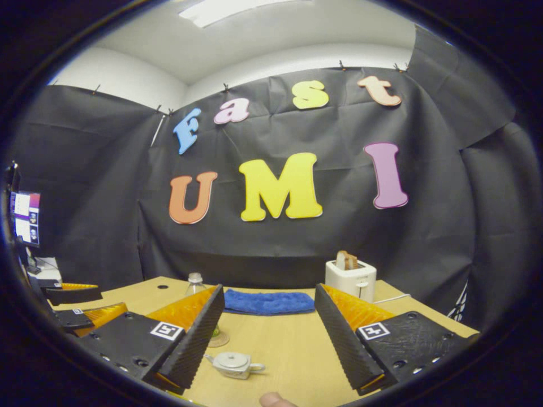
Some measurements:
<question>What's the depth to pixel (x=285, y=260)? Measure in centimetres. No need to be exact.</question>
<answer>69 cm</answer>
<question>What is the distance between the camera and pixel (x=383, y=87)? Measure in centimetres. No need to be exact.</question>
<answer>64 cm</answer>
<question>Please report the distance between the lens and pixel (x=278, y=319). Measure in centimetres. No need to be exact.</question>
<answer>44 cm</answer>
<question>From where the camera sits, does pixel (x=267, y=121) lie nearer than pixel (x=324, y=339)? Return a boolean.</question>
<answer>False</answer>
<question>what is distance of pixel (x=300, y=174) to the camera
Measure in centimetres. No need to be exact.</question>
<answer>75 cm</answer>
